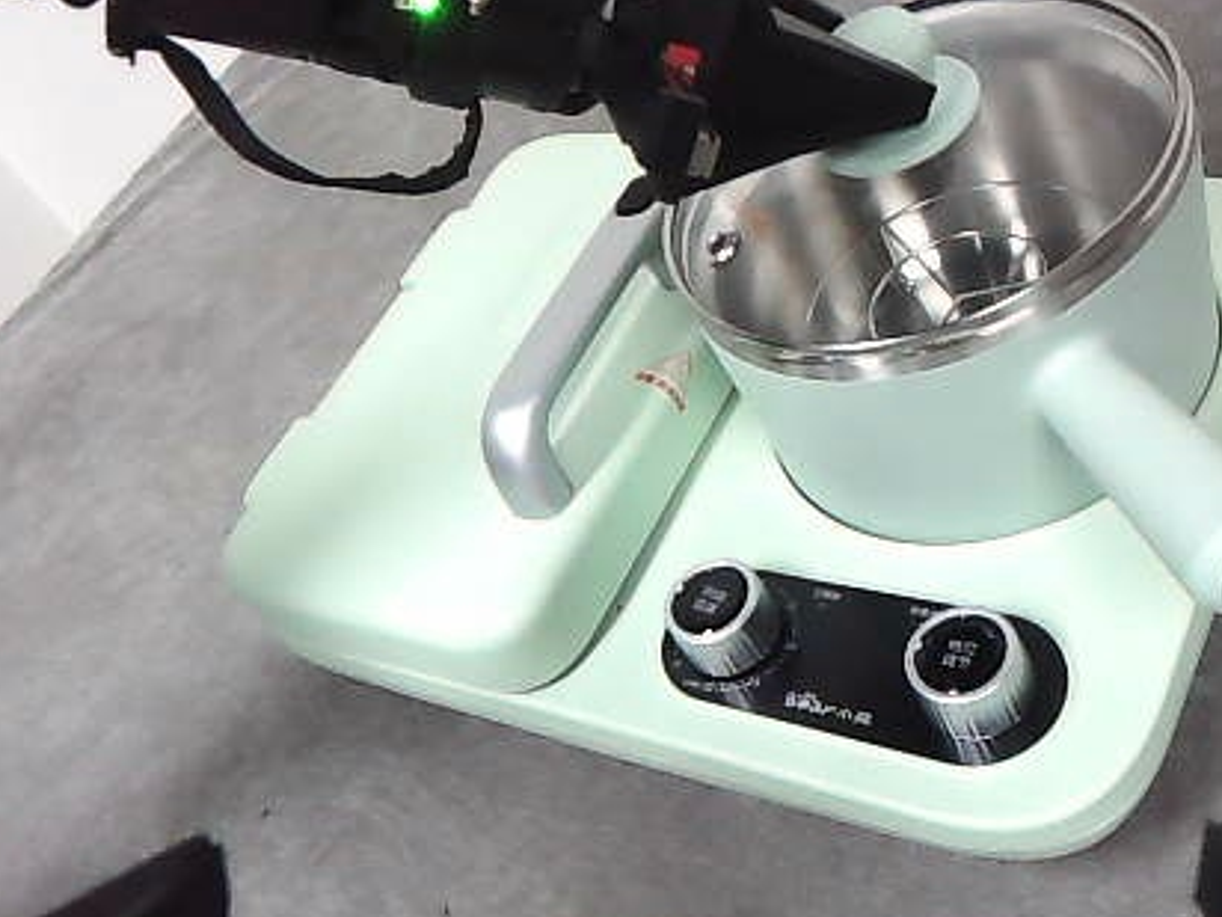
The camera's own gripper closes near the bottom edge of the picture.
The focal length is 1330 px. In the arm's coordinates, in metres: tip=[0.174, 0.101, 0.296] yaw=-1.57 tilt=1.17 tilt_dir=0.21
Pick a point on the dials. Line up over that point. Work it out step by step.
Dials: at (725, 618)
Going straight down, the gripper lands: below the image
Error right in the image ≈ -0.084 m
Error up in the image ≈ 0.205 m
Image right, in the arm's axes = (cos(yaw), sin(yaw)) = (cos(-1.57), sin(-1.57)) = (0.001, -1.000)
Image up, in the arm's axes = (-sin(yaw), cos(yaw)) = (1.000, 0.001)
Move = error right × image right + error up × image up = -0.084 × (0.001, -1.000) + 0.205 × (1.000, 0.001) = (0.205, 0.084) m
New position = tip + move = (0.174, 0.101) + (0.205, 0.084) = (0.379, 0.185) m
Length of the move = √(0.205² + 0.084²) = 0.222 m
Already lined up (within 0.02 m)? 0.222 ≥ 0.02, so no
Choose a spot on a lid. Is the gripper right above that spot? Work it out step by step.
Lid: at (941, 185)
Going straight down, the gripper lands: below the image
Error right in the image ≈ 0.015 m
Error up in the image ≈ 0.289 m
Image right, in the arm's axes = (cos(yaw), sin(yaw)) = (cos(-1.57), sin(-1.57)) = (0.001, -1.000)
Image up, in the arm's axes = (-sin(yaw), cos(yaw)) = (1.000, 0.001)
Move = error right × image right + error up × image up = 0.015 × (0.001, -1.000) + 0.289 × (1.000, 0.001) = (0.289, -0.015) m
New position = tip + move = (0.174, 0.101) + (0.289, -0.015) = (0.463, 0.086) m
Length of the move = √(0.289² + (-0.015)²) = 0.289 m
Lined up (within 0.02 m)? 0.289 ≥ 0.02, so no
